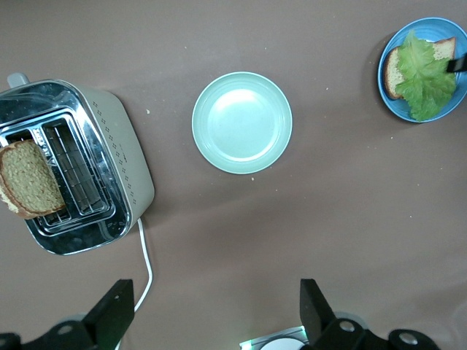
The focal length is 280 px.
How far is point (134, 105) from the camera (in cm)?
56.2
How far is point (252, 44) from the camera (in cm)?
55.2
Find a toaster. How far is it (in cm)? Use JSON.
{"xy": [80, 127], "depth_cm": 38.9}
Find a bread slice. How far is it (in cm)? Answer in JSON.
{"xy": [30, 189], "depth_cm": 38.1}
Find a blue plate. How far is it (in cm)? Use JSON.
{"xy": [432, 29], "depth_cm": 56.0}
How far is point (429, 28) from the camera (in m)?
0.559
